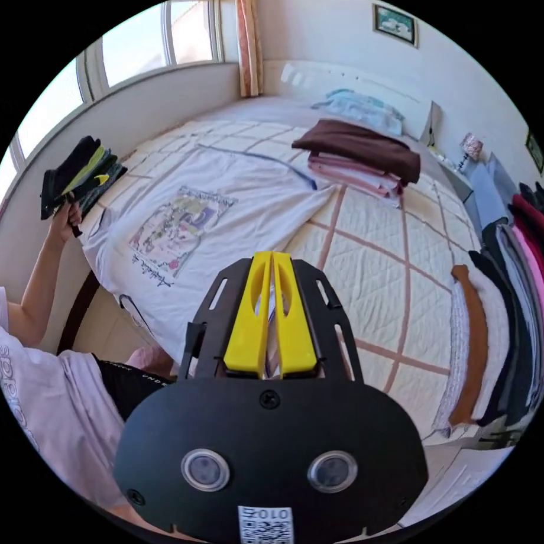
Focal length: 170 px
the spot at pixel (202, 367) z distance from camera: 2.2 inches
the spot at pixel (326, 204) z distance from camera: 14.3 inches
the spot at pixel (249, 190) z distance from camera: 14.8 inches
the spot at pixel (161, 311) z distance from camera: 10.2 inches
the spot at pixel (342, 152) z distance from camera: 12.9 inches
